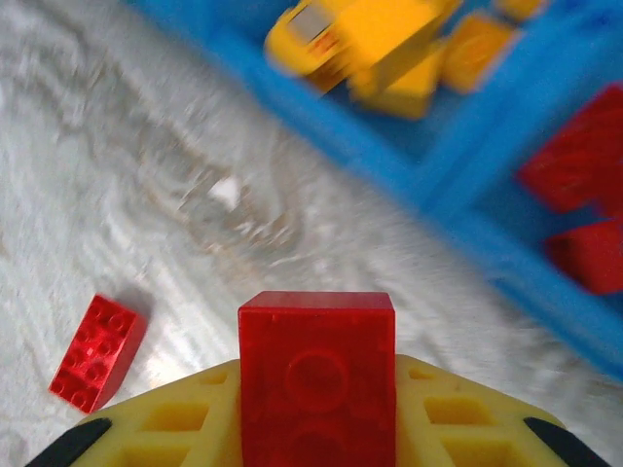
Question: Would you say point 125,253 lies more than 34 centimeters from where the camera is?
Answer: Nope.

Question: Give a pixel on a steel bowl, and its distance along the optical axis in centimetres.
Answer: I'd need a view that shows the steel bowl, and this one doesn't.

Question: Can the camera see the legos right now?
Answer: Yep.

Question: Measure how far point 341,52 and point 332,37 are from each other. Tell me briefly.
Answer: About 1.3 centimeters apart.

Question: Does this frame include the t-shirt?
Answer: Nope.

